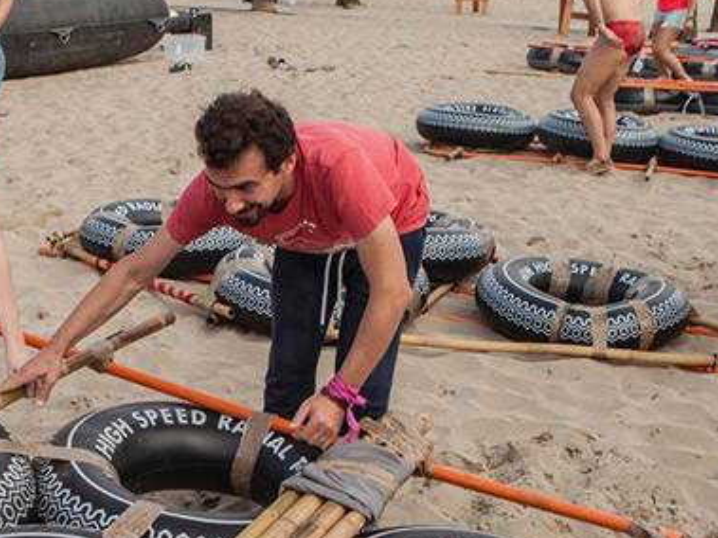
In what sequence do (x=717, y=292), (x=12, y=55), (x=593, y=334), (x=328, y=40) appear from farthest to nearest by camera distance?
(x=328, y=40) → (x=12, y=55) → (x=717, y=292) → (x=593, y=334)

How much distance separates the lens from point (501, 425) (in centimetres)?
437

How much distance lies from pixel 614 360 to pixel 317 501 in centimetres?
246

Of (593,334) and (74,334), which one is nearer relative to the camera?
(74,334)

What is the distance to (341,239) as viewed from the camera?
3202 millimetres

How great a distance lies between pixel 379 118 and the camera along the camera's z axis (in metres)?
10.5

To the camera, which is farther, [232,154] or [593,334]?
[593,334]

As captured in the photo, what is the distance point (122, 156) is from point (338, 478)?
5.99 m

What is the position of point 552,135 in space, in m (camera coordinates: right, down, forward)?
(1.45, -1.02, 8.77)

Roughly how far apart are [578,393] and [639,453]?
522mm

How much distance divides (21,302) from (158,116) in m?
4.91

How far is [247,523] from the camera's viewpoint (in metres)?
2.91

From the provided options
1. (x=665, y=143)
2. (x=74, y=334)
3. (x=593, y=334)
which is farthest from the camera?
(x=665, y=143)

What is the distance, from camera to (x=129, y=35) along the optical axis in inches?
492

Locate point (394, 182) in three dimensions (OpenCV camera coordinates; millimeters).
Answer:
(99, -249, 3277)

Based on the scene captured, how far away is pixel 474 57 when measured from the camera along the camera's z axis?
15030mm

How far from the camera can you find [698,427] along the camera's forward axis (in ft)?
14.8

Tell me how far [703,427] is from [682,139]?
4.61m

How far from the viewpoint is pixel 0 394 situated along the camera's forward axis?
3152mm

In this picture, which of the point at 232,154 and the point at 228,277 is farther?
the point at 228,277

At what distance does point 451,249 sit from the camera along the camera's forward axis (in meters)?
5.76

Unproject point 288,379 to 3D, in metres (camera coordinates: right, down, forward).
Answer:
(-0.23, 0.36, 3.59)

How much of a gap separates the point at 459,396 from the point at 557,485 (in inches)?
29.0
